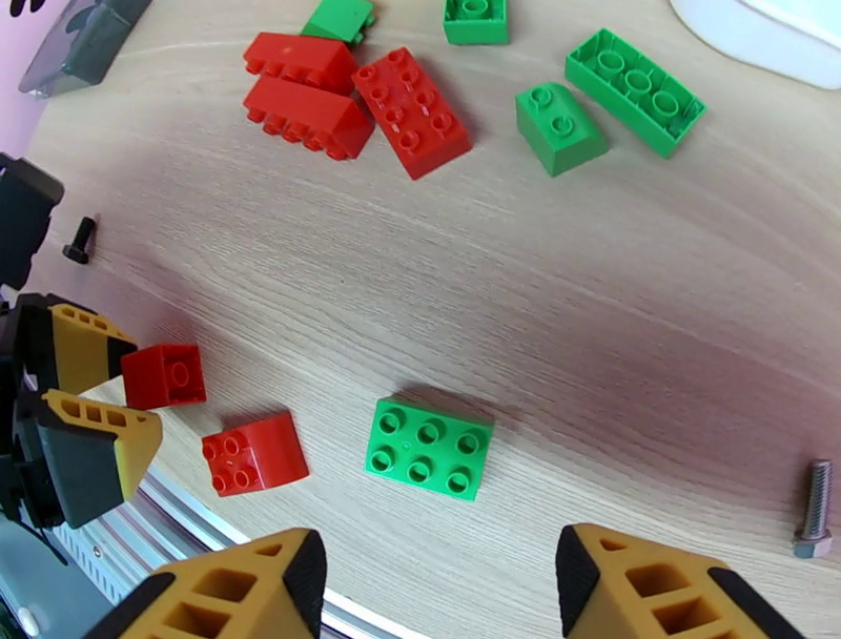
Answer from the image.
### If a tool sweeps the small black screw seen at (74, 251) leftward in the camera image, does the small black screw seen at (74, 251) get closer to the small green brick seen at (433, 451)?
no

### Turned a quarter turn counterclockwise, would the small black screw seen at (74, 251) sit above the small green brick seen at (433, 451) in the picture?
no

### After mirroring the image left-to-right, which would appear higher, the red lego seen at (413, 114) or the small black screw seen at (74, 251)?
the red lego

